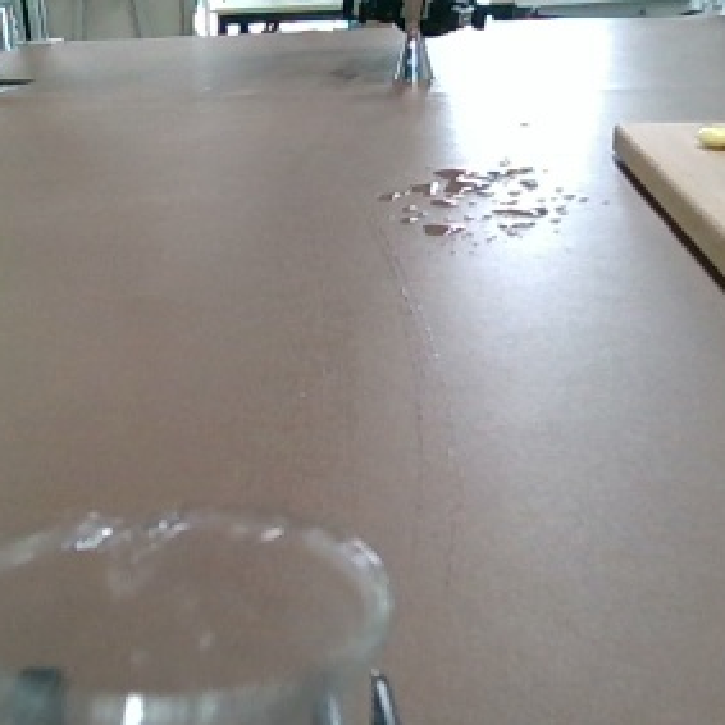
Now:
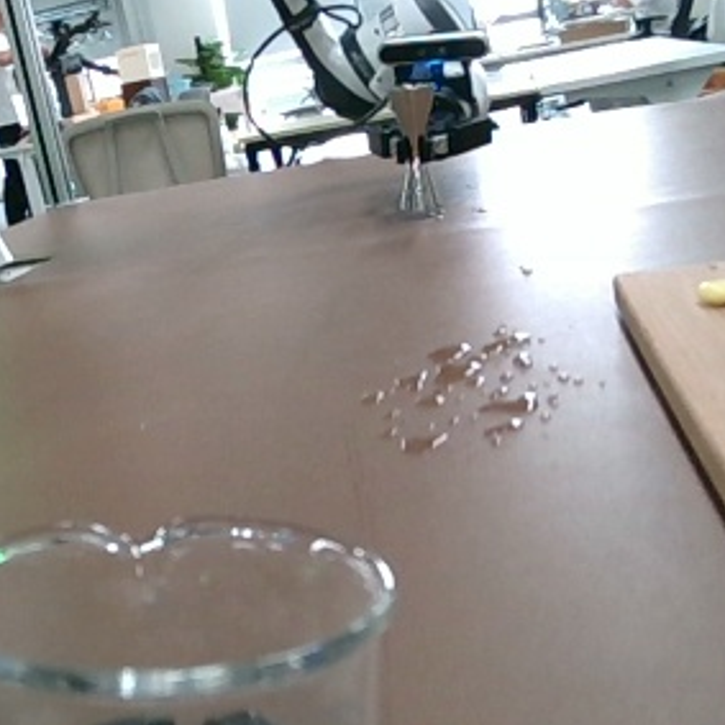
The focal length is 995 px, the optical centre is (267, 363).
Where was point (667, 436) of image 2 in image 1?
[666, 236]
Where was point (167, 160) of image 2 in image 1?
[136, 20]
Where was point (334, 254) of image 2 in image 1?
[329, 99]
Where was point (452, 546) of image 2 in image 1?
[480, 293]
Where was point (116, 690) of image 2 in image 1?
moved
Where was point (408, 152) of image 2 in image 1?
[406, 16]
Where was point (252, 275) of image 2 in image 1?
[248, 108]
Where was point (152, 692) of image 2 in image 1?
moved
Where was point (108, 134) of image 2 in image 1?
out of view
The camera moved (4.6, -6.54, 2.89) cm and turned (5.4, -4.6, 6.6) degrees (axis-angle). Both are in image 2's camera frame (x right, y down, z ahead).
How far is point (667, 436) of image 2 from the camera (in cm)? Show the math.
In image 1: (666, 236)
Lens distortion: small
Corrected for the turn = (666, 236) rotated by (-5.4, 4.6, -6.6) degrees = (745, 277)
Parallax in y = 277 − 436 = -159 px
Pixels from centre = 277 − 363 = -86 px
Depth = (focal length × move down − pixels from centre × move ahead) ÷ parallax = (995 × (-6.54) − (-86) × 2.89) ÷ (-159) = (-6507.3 − (-248.54)) ÷ (-159) = -6258.76 ÷ (-159) = 39.4 cm
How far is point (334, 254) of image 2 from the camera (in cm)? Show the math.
In image 1: (329, 99)
Lens distortion: small
Corrected for the turn = (329, 99) rotated by (-5.4, 4.6, -6.6) degrees = (382, 186)
Parallax in y = 186 − 254 = -68 px
Pixels from centre = 186 − 363 = -177 px
Depth = (focal length × move down − pixels from centre × move ahead) ÷ parallax = (995 × (-6.54) − (-177) × 2.89) ÷ (-68) = (-6507.3 − (-511.53)) ÷ (-68) = -5995.77 ÷ (-68) = 88.2 cm
